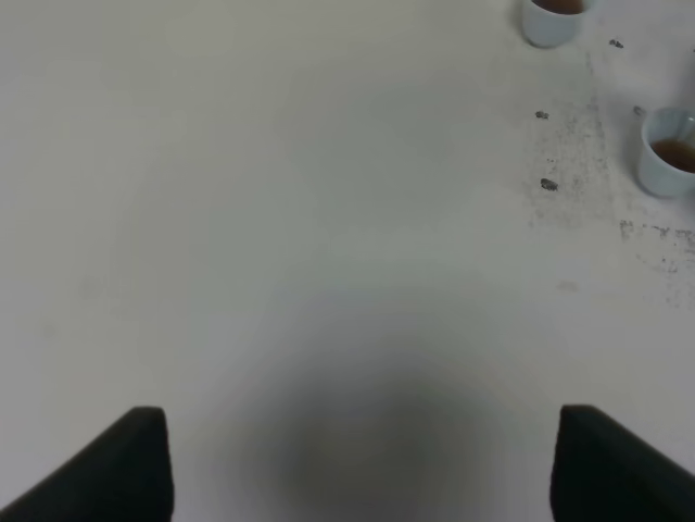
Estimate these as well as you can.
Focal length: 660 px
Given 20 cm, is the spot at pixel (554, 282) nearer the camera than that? no
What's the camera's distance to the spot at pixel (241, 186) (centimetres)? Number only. 39.1
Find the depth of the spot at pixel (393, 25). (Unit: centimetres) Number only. 47.5
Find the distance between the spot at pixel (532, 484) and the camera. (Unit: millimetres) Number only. 109
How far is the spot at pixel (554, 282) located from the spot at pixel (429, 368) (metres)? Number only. 0.093
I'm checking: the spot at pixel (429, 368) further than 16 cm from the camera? yes
